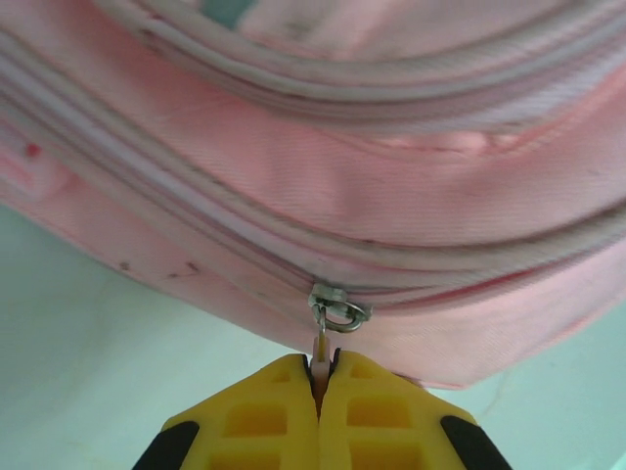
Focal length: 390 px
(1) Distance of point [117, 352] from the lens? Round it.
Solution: 18 cm
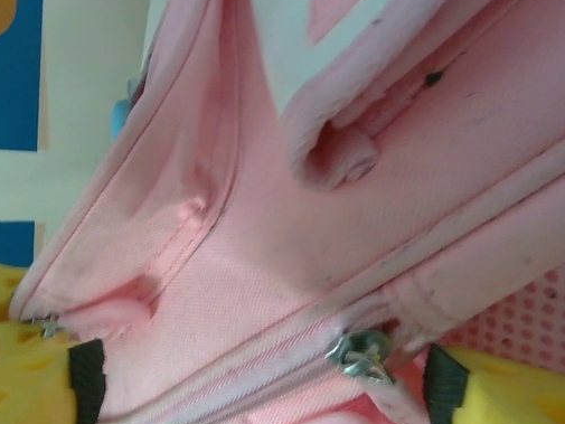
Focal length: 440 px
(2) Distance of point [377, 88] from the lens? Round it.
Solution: 8 cm
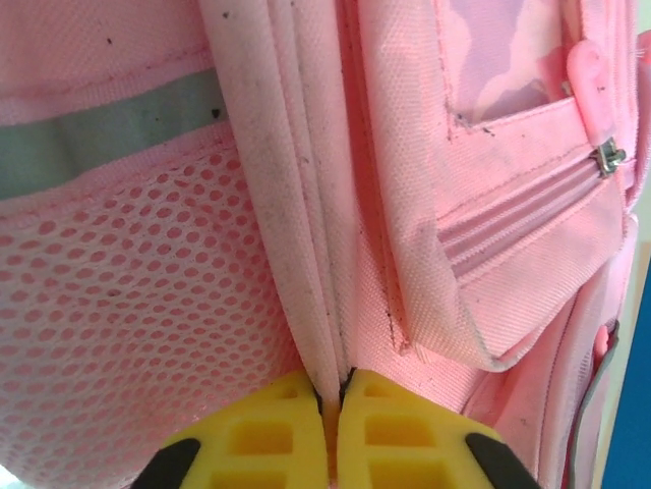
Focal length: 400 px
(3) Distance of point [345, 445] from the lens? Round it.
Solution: 6 cm
